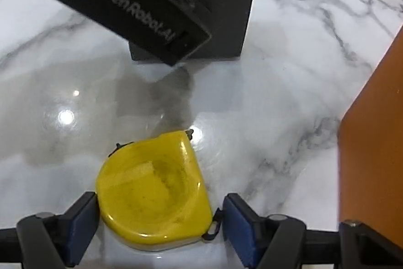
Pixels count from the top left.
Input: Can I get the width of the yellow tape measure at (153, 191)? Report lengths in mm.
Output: approximately 41 millimetres
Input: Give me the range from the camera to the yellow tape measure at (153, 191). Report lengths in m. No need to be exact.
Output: approximately 0.13 metres
